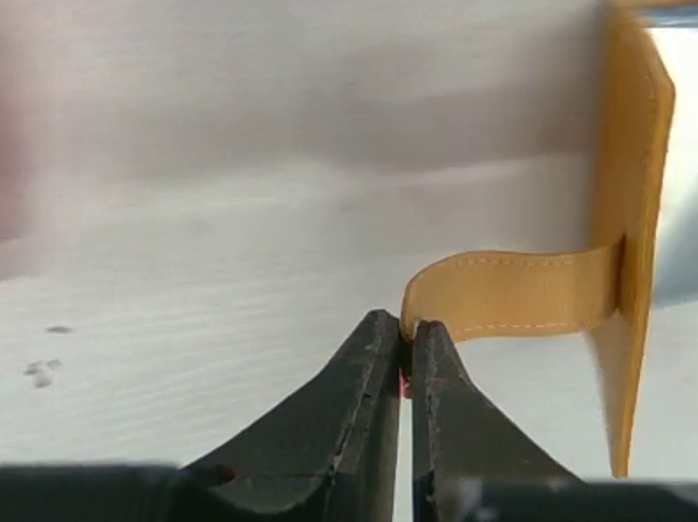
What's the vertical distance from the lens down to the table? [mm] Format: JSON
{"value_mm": 194}
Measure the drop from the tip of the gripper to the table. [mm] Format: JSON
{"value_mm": 75}
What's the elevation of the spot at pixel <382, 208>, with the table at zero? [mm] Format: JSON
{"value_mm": 0}
